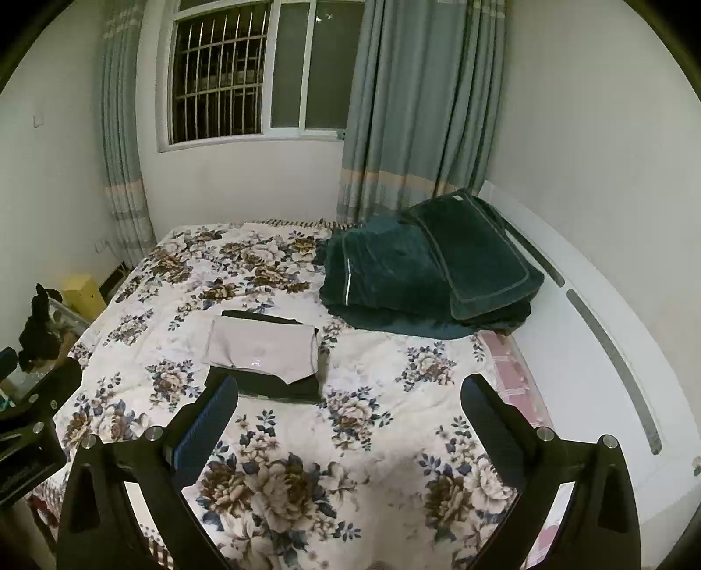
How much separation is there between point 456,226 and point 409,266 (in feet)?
0.95

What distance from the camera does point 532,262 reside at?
37.46 inches

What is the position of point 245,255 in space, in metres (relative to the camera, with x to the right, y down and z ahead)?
(-0.479, -0.207, 1.207)

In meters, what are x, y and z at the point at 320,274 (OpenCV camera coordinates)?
(-0.111, -0.105, 1.137)

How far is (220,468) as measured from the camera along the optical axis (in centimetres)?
51.8

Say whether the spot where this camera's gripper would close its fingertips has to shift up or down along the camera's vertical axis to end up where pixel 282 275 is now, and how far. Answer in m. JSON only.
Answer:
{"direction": "up", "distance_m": 0.137}

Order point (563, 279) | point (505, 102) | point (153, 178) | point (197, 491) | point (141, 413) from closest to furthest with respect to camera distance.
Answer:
point (197, 491)
point (141, 413)
point (563, 279)
point (505, 102)
point (153, 178)

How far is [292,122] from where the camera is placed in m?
1.42

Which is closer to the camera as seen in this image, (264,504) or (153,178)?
(264,504)

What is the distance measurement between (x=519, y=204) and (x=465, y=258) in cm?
52.0

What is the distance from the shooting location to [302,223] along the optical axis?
4.770 ft

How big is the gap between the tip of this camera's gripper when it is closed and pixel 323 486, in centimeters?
57.5

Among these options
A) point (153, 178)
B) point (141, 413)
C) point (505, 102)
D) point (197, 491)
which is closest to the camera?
point (197, 491)

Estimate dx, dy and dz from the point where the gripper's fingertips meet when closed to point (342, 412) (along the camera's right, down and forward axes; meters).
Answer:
(-0.012, 0.274, 0.569)

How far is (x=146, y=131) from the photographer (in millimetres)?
1233

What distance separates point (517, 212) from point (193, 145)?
1.97 metres

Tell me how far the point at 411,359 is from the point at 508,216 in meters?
0.91

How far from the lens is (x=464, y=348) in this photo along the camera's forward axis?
923 millimetres

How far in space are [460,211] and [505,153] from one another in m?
0.57

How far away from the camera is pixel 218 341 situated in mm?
639

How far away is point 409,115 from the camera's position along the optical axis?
121.2 centimetres

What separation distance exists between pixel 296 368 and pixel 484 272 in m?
0.72

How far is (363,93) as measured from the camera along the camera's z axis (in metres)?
1.12

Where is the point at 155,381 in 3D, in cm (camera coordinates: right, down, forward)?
(-59.4, 25.6, 66.2)

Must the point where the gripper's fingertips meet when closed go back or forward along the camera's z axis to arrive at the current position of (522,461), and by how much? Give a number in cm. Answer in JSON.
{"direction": "back", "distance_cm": 6.8}

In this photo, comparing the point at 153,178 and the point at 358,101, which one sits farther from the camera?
the point at 153,178

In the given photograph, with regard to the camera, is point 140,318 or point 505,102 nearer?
point 140,318
